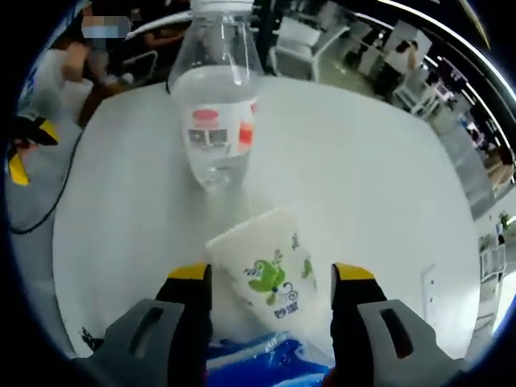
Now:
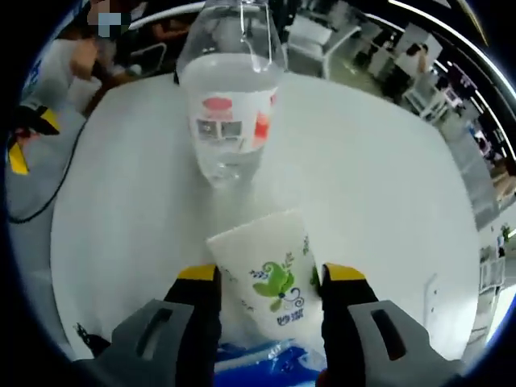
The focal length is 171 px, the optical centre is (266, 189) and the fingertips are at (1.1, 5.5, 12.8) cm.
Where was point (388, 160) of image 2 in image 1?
[377, 157]
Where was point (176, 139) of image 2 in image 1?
[169, 146]
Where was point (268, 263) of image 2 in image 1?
[259, 261]
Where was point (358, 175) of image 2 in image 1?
[347, 173]
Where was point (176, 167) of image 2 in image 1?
[171, 173]
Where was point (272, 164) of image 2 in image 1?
[262, 166]
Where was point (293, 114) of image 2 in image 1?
[280, 118]
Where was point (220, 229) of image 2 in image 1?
[216, 231]
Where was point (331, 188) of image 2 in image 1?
[321, 187]
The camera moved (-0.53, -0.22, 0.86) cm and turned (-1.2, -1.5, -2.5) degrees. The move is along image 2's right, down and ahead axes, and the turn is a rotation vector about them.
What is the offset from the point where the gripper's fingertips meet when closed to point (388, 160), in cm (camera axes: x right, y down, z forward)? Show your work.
Same point in image 1: (377, 157)
Lens distortion: too large to triangulate
Depth ≈ 22.8 cm
Right of the camera ≈ 20.2 cm
Down from the camera ≈ -4.8 cm
From the fingertips = (right, down, depth) − fingertips = (20.2, -4.8, 22.8) − (1.1, 5.5, 12.8) = (19.1, -10.3, 10.0) cm
Between the fingers? no
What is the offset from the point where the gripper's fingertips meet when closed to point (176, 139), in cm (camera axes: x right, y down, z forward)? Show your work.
Same point in image 1: (169, 146)
Lens distortion: too large to triangulate
Depth ≈ 17.8 cm
Right of the camera ≈ -10.8 cm
Down from the camera ≈ -6.0 cm
From the fingertips = (right, down, depth) − fingertips = (-10.8, -6.0, 17.8) − (1.1, 5.5, 12.8) = (-11.9, -11.5, 5.0) cm
Between the fingers? no
